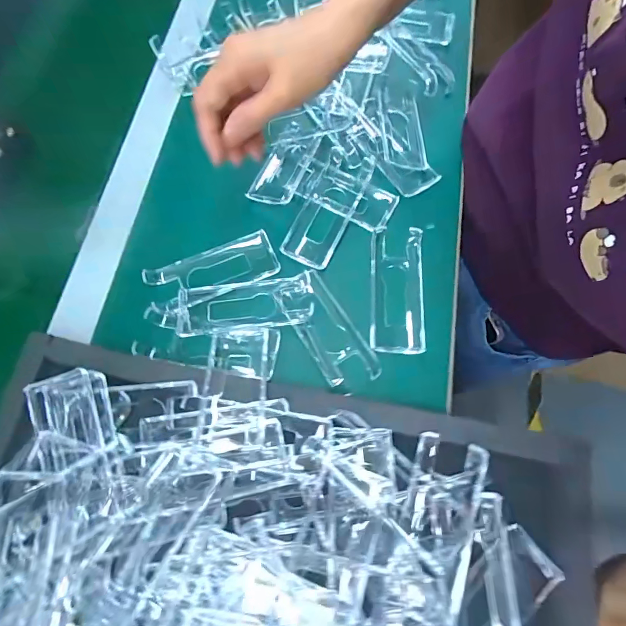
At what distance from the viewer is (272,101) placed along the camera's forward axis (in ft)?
0.857

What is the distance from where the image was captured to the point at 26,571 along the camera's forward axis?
0.774ft

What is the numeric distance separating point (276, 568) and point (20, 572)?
153 mm

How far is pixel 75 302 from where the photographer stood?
34.7cm

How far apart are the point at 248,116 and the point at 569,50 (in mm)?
189

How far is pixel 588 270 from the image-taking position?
0.186 meters

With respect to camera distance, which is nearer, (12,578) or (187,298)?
(12,578)

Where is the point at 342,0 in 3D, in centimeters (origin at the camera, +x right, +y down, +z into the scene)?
(1.9, -19.8, 24.7)

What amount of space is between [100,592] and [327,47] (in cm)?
36.0

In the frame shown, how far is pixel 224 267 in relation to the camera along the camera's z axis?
0.350 m

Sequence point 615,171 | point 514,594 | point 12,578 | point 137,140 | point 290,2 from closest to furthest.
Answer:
point 615,171 < point 12,578 < point 514,594 < point 137,140 < point 290,2

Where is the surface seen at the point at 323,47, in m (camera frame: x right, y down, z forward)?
(0.007, -0.171, 0.251)

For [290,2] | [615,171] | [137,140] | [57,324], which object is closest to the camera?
[615,171]

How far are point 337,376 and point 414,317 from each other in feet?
0.271

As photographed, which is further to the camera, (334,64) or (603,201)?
(334,64)

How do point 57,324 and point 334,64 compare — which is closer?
point 334,64

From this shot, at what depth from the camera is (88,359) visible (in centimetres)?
29.2

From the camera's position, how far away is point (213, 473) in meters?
0.262

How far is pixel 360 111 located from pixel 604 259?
291 millimetres

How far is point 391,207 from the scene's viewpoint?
0.365 meters

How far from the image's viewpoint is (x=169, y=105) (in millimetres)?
394

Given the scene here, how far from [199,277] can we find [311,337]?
11.4 centimetres

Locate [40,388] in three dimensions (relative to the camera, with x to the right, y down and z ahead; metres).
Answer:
(-0.188, 0.052, 0.270)
